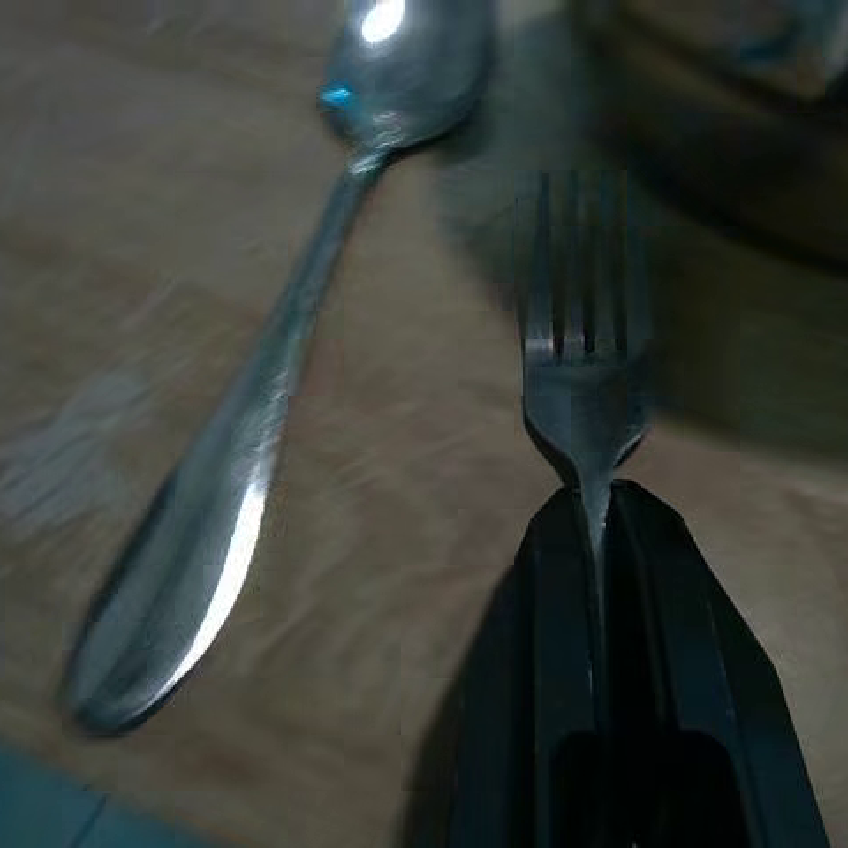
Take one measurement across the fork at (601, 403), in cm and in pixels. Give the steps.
Real span ~ 2.0 cm
Edges: (523, 403), (645, 403)
Apparent span = 645 - 523 = 122 px
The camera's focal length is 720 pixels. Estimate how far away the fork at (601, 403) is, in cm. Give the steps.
Depth = focal length * real span / apparent span = 720 * 2.0 / 122 = 11.8 cm
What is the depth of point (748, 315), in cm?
12.0
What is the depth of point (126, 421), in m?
0.11
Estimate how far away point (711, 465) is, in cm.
10.7
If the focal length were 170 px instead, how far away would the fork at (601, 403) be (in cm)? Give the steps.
Depth = focal length * real span / apparent span = 170 * 2.0 / 122 = 2.8 cm
